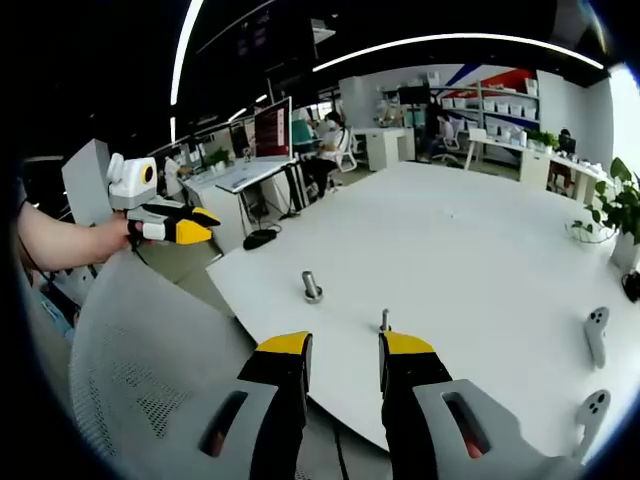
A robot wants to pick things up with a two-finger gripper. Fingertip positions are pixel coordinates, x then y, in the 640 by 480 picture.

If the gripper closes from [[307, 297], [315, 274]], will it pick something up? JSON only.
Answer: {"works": true}

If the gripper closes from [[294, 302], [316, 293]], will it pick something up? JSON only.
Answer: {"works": false, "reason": "misses"}

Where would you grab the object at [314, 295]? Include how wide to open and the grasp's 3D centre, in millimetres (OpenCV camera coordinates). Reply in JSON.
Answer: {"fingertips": [[300, 290], [321, 282]], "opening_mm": 42, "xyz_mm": [-47, 84, 376]}

